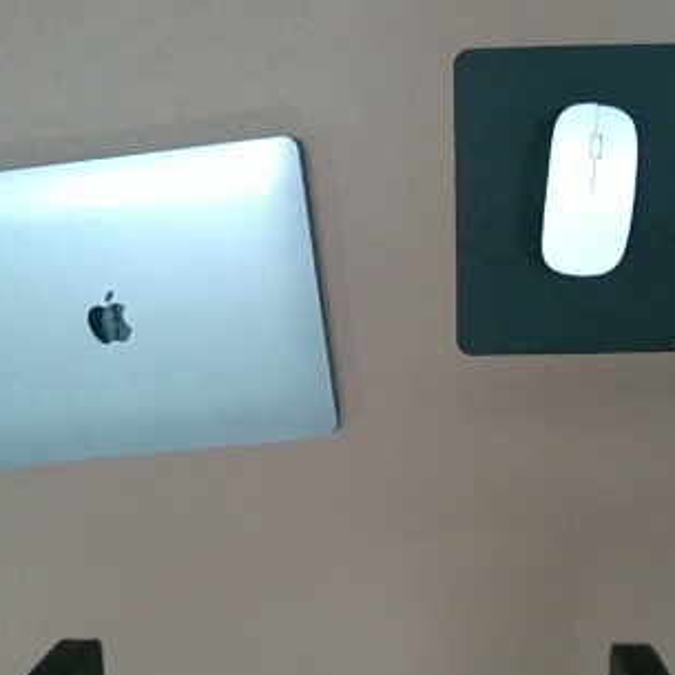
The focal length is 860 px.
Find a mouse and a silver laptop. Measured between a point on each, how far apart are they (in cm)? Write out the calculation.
Mouse: pixel (592, 178), depth ≈ 55.4 cm
Silver laptop: pixel (109, 308), depth ≈ 60.7 cm
Offset across the image ≈ 34.0 cm
Depth offset = 60.7 − 55.4 = 5.3 cm
Distance = √(offset across the image² + depth offset²) = √(34.0² + 5.3²) = 34.4 cm
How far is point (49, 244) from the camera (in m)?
0.598
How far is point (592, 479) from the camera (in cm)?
64.0
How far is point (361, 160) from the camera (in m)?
0.588
